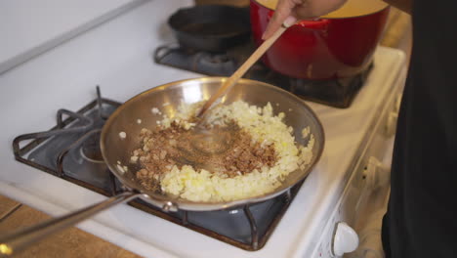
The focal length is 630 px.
Of the wooden spoon located at column 245, row 66 and the black cast iron skillet located at column 211, row 26, the lower depth value goes to the wooden spoon.
Straight-line distance, the spot at pixel column 96, row 60 to the black cast iron skillet located at column 211, row 26: 0.24 m.
The range from the camera to the spot at pixel column 96, row 60 is 1.10 m.
Seen from the camera, the pot handle located at column 309, row 22 lies at a depth of 0.95 m.
